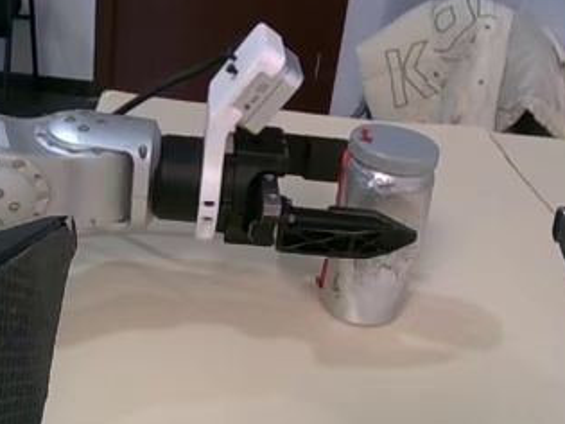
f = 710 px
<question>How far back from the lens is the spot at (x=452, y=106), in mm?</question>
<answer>The camera is 1338 millimetres from the spot at (x=452, y=106).</answer>
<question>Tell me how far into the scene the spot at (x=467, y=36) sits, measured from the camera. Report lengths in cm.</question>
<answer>141.0 centimetres, roughly.</answer>
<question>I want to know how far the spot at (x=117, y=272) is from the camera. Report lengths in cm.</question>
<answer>About 42.5 centimetres from the camera.</answer>
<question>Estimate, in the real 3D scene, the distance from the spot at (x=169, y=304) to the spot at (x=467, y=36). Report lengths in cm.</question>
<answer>That's roughly 116.4 centimetres.</answer>
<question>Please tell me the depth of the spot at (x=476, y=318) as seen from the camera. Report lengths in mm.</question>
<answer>Its depth is about 442 millimetres.</answer>
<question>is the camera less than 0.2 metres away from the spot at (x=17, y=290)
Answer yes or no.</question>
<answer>yes</answer>
